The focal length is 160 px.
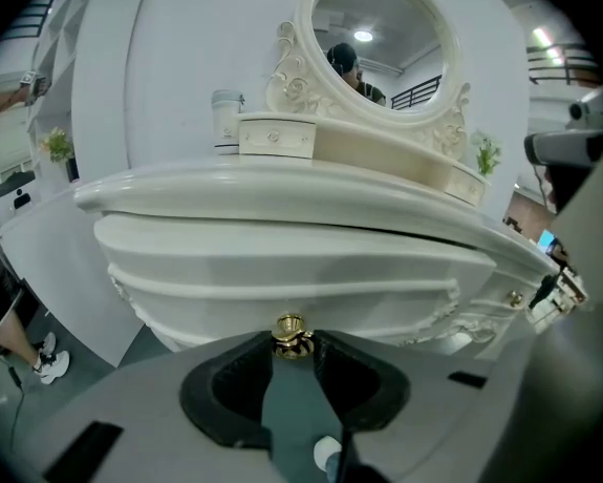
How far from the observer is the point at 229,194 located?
0.273 feet

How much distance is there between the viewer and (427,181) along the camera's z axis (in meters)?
0.412

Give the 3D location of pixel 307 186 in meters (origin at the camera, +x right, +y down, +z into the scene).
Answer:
(0.004, -0.032, 0.088)

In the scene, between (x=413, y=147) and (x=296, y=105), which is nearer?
(x=413, y=147)

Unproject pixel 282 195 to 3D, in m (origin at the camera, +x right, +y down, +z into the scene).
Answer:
(-0.010, -0.026, 0.087)

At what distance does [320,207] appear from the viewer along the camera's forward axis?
0.091 metres

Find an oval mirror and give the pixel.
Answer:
(379, 45)

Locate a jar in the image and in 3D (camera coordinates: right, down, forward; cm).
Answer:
(229, 112), at (-18.2, -33.9, 32.7)

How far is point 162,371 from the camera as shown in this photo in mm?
37

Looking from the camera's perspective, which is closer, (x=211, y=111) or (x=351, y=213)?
(x=351, y=213)

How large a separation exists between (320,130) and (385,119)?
22.6 cm

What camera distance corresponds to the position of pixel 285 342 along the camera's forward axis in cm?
8.5

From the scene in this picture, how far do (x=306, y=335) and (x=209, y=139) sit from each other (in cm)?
60.9

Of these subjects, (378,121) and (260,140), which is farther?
(378,121)

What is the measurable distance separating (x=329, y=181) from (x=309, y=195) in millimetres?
15

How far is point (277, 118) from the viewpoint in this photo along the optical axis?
28.5cm

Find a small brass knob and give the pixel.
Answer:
(292, 326)

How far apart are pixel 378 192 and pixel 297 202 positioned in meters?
0.052

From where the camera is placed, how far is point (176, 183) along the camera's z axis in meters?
0.080

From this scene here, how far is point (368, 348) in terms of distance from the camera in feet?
0.216
